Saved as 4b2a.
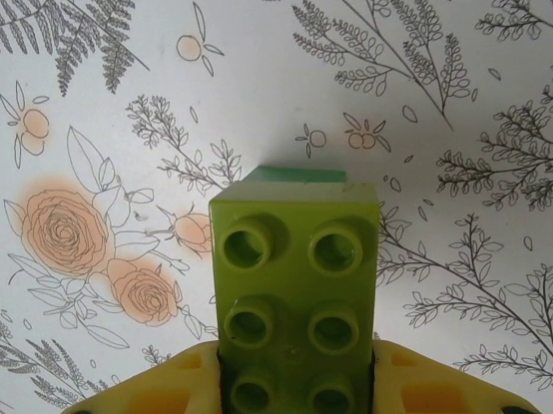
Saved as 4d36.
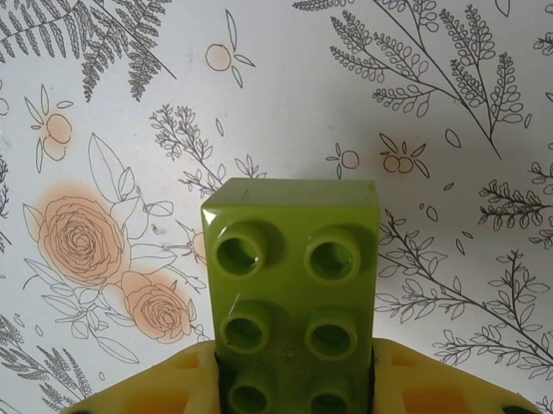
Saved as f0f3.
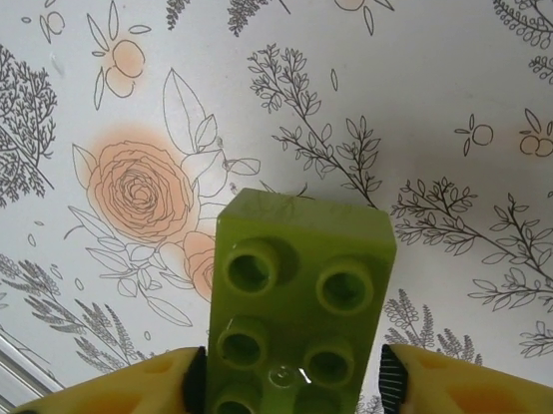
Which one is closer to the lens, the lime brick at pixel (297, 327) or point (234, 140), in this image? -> the lime brick at pixel (297, 327)
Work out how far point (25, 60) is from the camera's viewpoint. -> 0.127 m
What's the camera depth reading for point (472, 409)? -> 0.070 m
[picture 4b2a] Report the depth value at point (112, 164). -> 0.148 m
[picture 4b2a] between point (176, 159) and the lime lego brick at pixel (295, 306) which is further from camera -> point (176, 159)
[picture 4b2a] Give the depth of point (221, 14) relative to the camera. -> 0.126 m
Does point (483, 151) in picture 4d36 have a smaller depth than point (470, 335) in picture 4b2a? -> yes
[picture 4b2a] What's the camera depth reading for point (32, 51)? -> 0.141 m
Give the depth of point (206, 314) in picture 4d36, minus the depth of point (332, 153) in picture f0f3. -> 0.034 m
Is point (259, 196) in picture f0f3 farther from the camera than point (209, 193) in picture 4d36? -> no
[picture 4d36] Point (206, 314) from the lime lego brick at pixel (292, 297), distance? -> 0.084 m
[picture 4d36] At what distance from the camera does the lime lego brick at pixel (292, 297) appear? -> 0.077 m
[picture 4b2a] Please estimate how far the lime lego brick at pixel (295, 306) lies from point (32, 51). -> 0.133 m
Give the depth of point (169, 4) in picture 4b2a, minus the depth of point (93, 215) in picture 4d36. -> -0.023 m
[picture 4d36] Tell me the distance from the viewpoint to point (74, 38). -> 0.134 m
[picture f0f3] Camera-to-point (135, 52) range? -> 0.118 m
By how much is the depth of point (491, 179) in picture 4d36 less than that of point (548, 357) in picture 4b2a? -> 0.027 m
